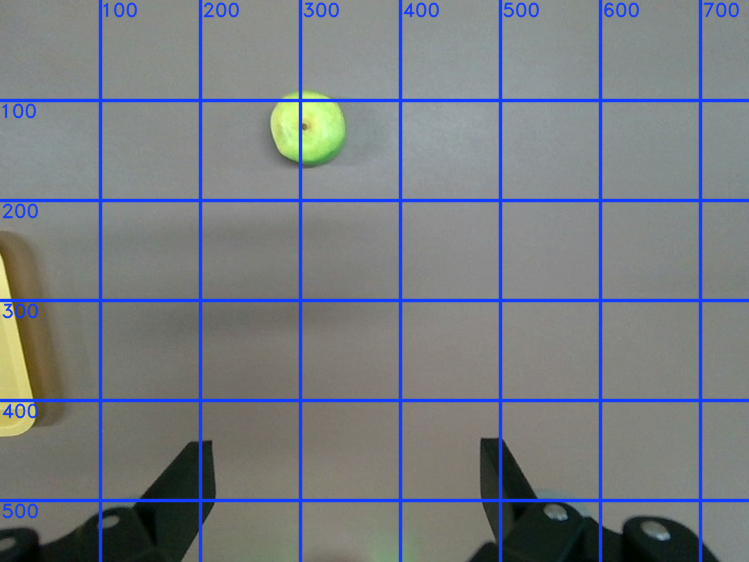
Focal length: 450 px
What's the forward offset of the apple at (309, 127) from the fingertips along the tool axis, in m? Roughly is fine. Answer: 0.33
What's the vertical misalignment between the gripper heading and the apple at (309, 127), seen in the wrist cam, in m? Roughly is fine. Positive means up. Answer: 0.19
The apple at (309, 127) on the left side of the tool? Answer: Yes.
